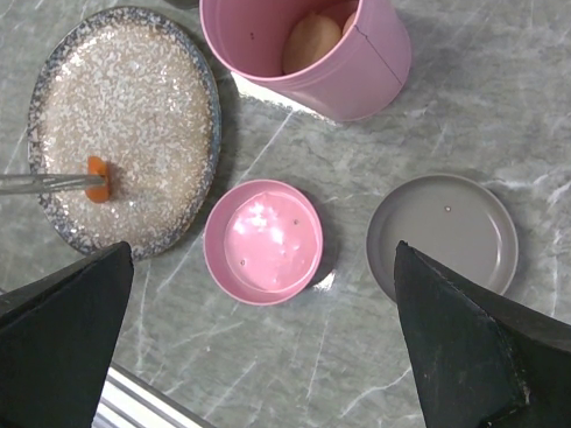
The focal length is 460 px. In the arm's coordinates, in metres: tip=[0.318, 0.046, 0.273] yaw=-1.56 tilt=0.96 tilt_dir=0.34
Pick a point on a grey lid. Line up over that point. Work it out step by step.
Grey lid: at (443, 237)
Where the gripper would land: (403, 221)
Error right in the image ≈ 0.031 m
Error up in the image ≈ -0.012 m
Image right, in the arm's axes = (cos(yaw), sin(yaw)) = (cos(-1.56), sin(-1.56)) = (0.011, -1.000)
Image up, in the arm's axes = (-sin(yaw), cos(yaw)) = (1.000, 0.011)
Move = error right × image right + error up × image up = 0.031 × (0.011, -1.000) + (-0.012) × (1.000, 0.011) = (-0.012, -0.031) m
Goal = tip + move = (0.318, 0.046) + (-0.012, -0.031) = (0.306, 0.015) m
Length of the move = √((-0.012)² + (-0.031)²) = 0.033 m
Already lined up (within 0.02 m)? 0.033 ≥ 0.02, so no
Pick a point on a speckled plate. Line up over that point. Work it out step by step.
Speckled plate: at (128, 95)
Where the gripper would land: (403, 221)
Error right in the image ≈ -0.292 m
Error up in the image ≈ 0.133 m
Image right, in the arm's axes = (cos(yaw), sin(yaw)) = (cos(-1.56), sin(-1.56)) = (0.011, -1.000)
Image up, in the arm's axes = (-sin(yaw), cos(yaw)) = (1.000, 0.011)
Move = error right × image right + error up × image up = -0.292 × (0.011, -1.000) + 0.133 × (1.000, 0.011) = (0.130, 0.293) m
Goal = tip + move = (0.318, 0.046) + (0.130, 0.293) = (0.448, 0.339) m
Length of the move = √(0.130² + 0.293²) = 0.321 m
Already lined up (within 0.02 m)? 0.321 ≥ 0.02, so no
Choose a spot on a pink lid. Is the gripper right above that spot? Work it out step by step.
Pink lid: at (262, 243)
Where the gripper would land: (403, 221)
Error right in the image ≈ -0.129 m
Error up in the image ≈ -0.023 m
Image right, in the arm's axes = (cos(yaw), sin(yaw)) = (cos(-1.56), sin(-1.56)) = (0.011, -1.000)
Image up, in the arm's axes = (-sin(yaw), cos(yaw)) = (1.000, 0.011)
Move = error right × image right + error up × image up = -0.129 × (0.011, -1.000) + (-0.023) × (1.000, 0.011) = (-0.024, 0.129) m
Goal = tip + move = (0.318, 0.046) + (-0.024, 0.129) = (0.294, 0.175) m
Length of the move = √((-0.024)² + 0.129²) = 0.131 m
Lined up (within 0.02 m)? 0.131 ≥ 0.02, so no
